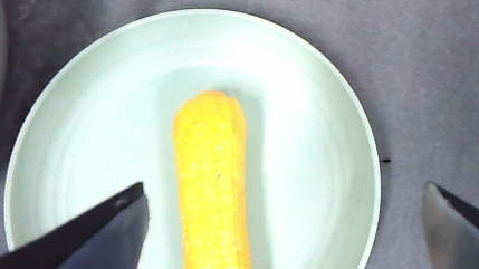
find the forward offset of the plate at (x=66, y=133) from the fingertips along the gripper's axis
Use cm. About 15.3 cm
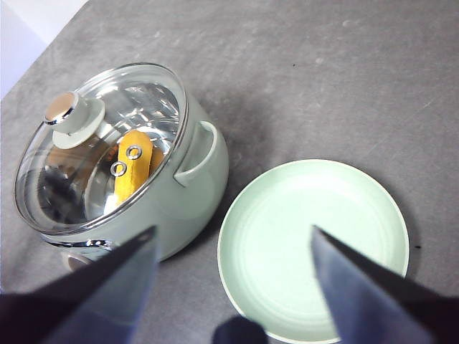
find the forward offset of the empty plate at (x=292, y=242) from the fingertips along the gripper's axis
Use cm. About 20.3 cm
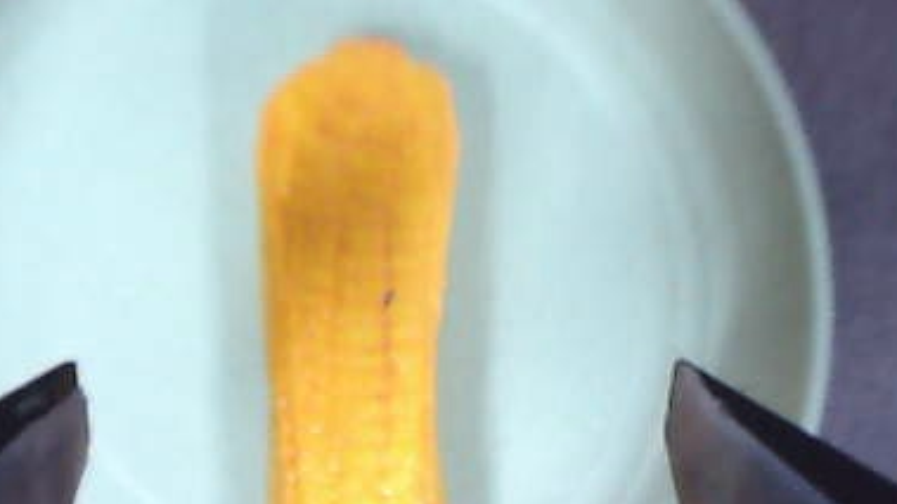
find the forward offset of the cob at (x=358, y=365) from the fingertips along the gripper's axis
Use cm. About 5.2 cm
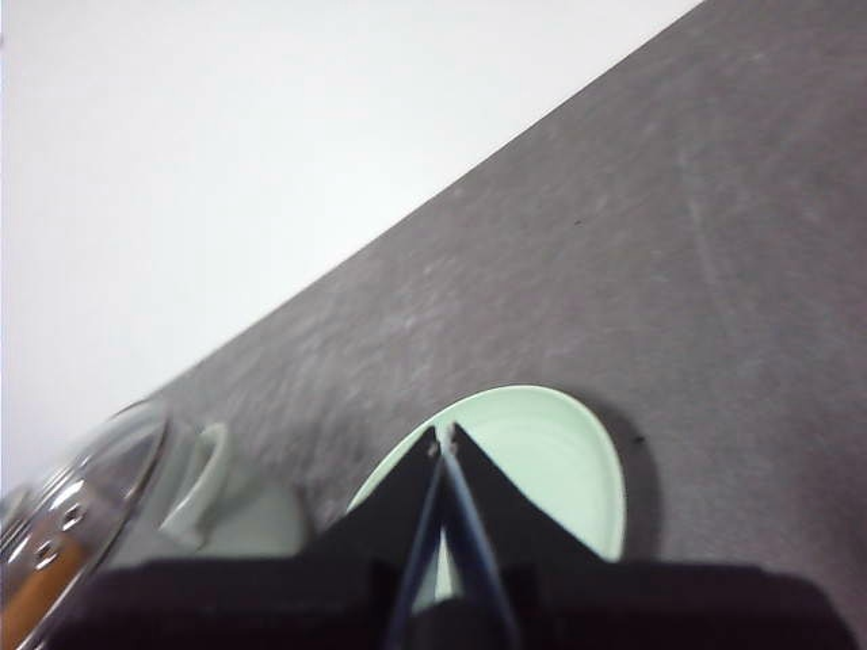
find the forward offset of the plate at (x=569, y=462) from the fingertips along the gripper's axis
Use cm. About 16.5 cm
